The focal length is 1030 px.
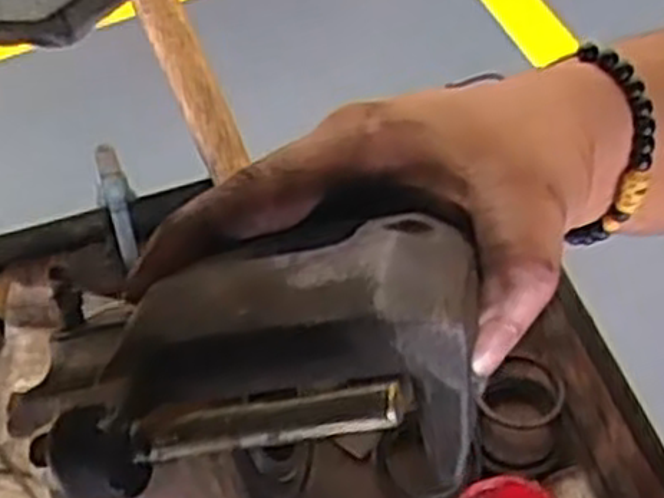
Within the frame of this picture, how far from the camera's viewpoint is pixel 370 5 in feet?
6.734

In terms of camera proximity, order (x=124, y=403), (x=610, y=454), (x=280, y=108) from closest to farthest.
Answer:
1. (x=124, y=403)
2. (x=610, y=454)
3. (x=280, y=108)

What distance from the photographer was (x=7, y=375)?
64.1 cm

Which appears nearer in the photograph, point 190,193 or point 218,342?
point 218,342

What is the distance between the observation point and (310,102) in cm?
209.2

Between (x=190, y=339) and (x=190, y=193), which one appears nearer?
(x=190, y=339)

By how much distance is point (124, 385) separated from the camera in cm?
24.1

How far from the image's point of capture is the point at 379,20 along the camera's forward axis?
2.084m

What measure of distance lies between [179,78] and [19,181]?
1008mm

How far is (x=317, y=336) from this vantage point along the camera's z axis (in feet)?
0.789

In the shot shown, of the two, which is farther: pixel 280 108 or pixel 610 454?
pixel 280 108

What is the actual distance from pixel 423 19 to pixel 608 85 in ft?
6.013

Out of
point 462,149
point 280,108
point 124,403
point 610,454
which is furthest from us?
point 280,108

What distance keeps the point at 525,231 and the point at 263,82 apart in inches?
69.88

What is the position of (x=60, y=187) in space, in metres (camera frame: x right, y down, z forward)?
(-0.425, -0.097, 1.621)

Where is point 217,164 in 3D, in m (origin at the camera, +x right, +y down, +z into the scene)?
(-0.075, -0.055, 0.672)

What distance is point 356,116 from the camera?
31.0cm

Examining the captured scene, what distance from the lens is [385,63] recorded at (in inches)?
84.69

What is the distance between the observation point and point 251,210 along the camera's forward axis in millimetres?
294

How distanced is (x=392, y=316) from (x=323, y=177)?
77 millimetres

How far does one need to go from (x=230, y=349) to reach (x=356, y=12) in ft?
6.115

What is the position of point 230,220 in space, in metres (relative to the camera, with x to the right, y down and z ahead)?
(-0.029, -0.008, 0.292)
